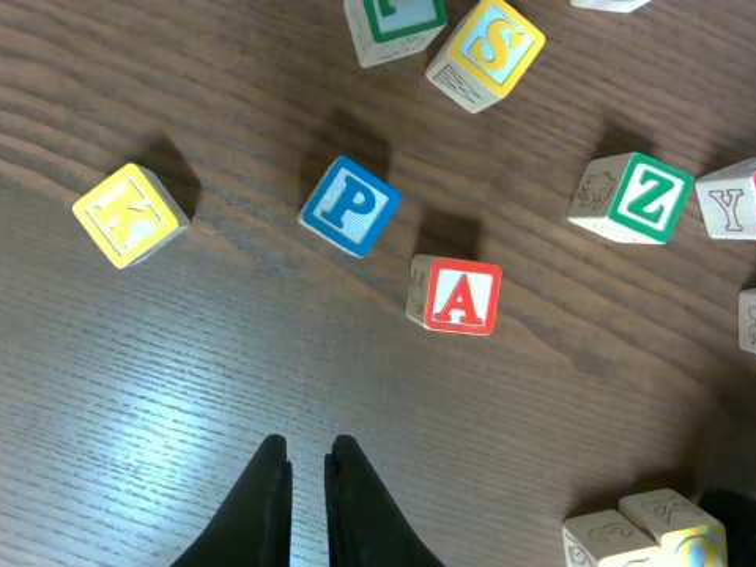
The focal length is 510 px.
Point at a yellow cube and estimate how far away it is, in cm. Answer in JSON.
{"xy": [131, 218], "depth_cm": 19.5}
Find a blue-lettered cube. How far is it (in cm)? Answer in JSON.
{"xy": [352, 205], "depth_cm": 20.0}
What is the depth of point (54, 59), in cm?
21.4
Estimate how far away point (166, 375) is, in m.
0.23
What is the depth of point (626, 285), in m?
0.24
